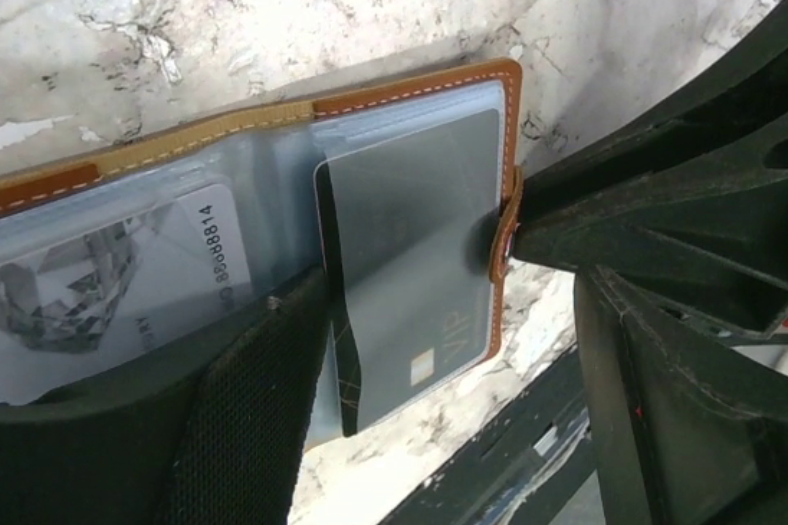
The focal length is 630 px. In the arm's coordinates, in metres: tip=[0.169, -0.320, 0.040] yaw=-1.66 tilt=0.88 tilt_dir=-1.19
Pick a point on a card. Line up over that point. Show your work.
Card: at (39, 321)
Spot straight below the gripper: (406, 249)
Error right in the image ≈ -0.075 m
Error up in the image ≈ 0.019 m (as if seen from straight overhead; perspective puts the point's pixel below the landing spot)
Image right, in the arm's axes = (cos(yaw), sin(yaw)) = (cos(-1.66), sin(-1.66)) = (-0.089, -0.996)
Image up, in the arm's axes = (-sin(yaw), cos(yaw)) = (0.996, -0.089)
Move = error right × image right + error up × image up = -0.075 × (-0.089, -0.996) + 0.019 × (0.996, -0.089) = (0.026, 0.073) m
Goal = tip + move = (0.169, -0.320) + (0.026, 0.073) = (0.195, -0.247) m
Length of the move = √(0.026² + 0.073²) = 0.077 m
Lined up to begin with (within 0.02 m)? 0.077 ≥ 0.02, so no
